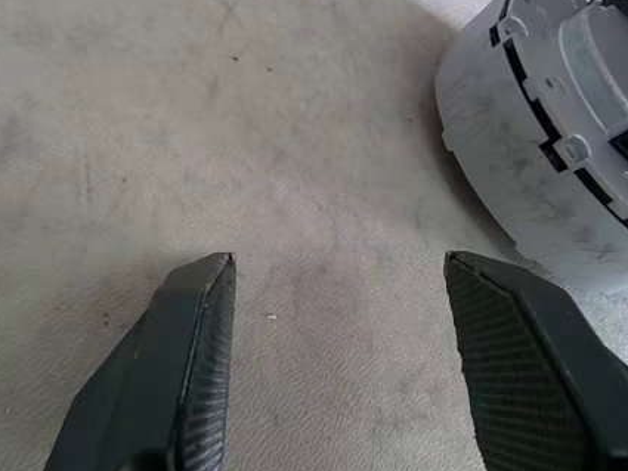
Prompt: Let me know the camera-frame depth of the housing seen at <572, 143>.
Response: 12.8 cm

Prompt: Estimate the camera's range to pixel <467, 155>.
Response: 14.6 cm

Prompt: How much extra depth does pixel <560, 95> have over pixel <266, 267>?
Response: 2.7 cm

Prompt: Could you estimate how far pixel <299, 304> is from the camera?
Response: 10.7 cm

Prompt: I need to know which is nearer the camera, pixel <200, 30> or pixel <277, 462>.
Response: pixel <277, 462>

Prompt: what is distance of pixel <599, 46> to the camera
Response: 14.4 cm

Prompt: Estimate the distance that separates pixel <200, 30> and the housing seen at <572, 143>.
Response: 8.4 cm

